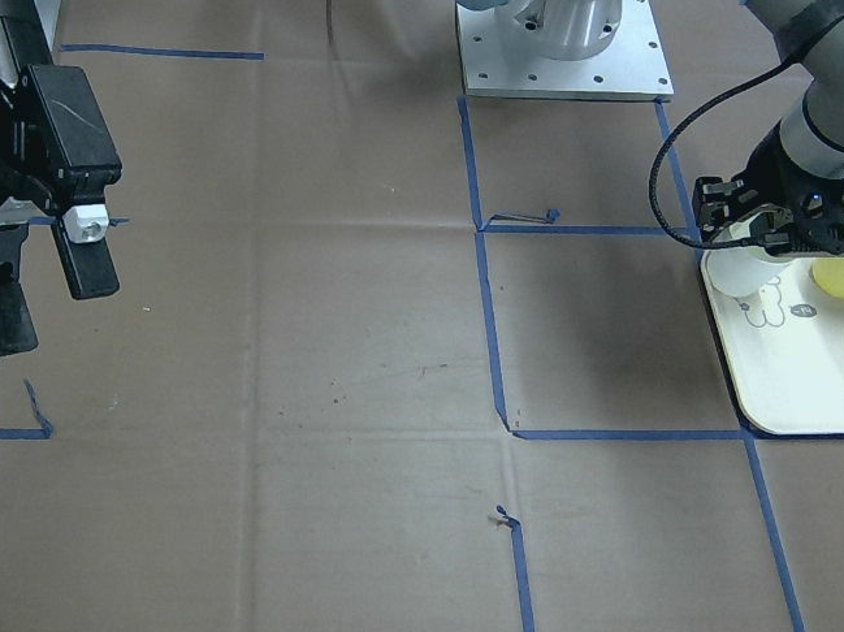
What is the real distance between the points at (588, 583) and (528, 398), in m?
0.179
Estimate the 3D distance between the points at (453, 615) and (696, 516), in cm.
24.9
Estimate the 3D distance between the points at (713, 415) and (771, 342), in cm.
11.0
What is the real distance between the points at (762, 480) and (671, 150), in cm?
39.2
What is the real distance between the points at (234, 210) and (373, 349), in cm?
22.0
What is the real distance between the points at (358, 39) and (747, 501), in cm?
66.9
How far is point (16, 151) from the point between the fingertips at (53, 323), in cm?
8.4
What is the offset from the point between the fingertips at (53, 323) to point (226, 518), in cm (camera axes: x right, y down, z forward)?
4.6, 18.4, 36.3
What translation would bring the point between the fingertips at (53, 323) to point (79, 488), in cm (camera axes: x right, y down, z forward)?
-8.9, 15.9, 37.5
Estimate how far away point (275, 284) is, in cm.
93.7
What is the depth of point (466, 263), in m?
0.958
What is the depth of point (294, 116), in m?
1.043
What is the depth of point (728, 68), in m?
1.121
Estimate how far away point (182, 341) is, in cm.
89.7
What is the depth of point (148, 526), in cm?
80.3
